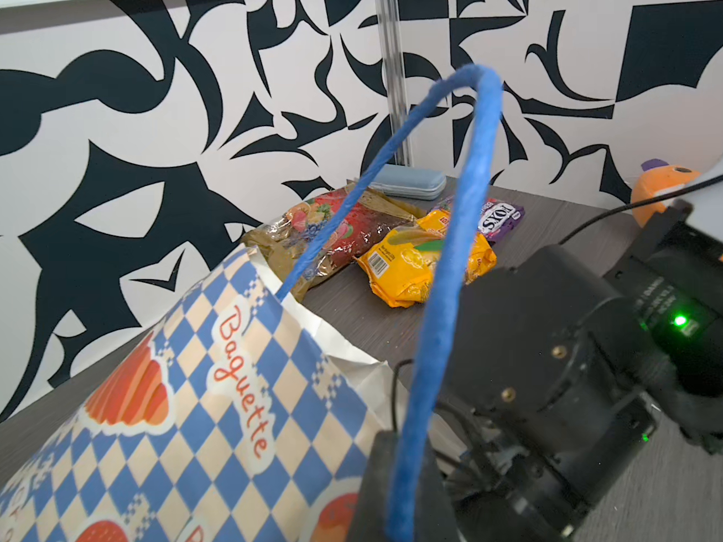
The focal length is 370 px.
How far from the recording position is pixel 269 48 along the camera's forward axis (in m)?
0.637

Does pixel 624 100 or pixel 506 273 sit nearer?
pixel 506 273

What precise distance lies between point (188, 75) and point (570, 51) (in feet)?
2.041

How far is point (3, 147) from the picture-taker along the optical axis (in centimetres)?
46.0

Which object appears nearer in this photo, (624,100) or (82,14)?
(82,14)

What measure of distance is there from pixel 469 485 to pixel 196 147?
0.597 meters

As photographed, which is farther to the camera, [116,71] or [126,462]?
[116,71]

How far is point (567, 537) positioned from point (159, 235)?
61.7 cm

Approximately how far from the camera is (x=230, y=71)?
0.604 m

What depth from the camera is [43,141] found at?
482mm

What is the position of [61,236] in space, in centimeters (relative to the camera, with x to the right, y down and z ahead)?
(-38.7, -4.5, 52.2)

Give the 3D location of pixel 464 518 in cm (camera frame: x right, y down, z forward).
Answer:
(4.8, 10.6, 17.5)

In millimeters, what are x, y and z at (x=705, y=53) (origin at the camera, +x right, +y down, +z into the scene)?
(497, -294, 468)

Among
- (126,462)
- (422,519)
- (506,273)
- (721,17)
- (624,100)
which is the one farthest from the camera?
(624,100)

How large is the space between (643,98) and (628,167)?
0.113 m

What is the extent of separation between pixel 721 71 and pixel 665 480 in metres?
0.530

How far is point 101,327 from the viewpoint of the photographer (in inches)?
22.99

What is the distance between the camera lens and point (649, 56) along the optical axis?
51.2 cm

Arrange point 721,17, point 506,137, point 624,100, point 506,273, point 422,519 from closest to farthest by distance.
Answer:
point 422,519 < point 506,273 < point 721,17 < point 624,100 < point 506,137

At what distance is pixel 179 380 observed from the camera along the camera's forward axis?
175 millimetres

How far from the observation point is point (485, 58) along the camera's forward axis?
0.687m

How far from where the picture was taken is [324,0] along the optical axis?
0.679m

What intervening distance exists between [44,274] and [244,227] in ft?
0.905
